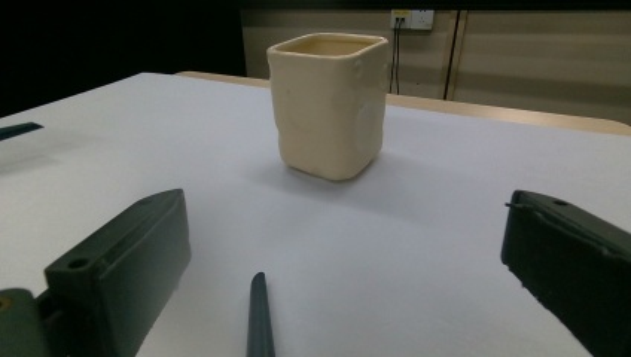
Operator: The spot at pixel (243, 185) vs the spot at pixel (226, 295): how much deeper into the scene is the first?
Robot: Approximately 9.9 cm.
Operator: Please tell me the depth of the spot at pixel (37, 255) as seen from the camera.
Robot: Roughly 23.1 cm from the viewpoint.
Operator: The spot at pixel (24, 104) is further than the spot at pixel (392, 256) by how much?
Robot: The spot at pixel (24, 104) is 62.4 cm farther back.
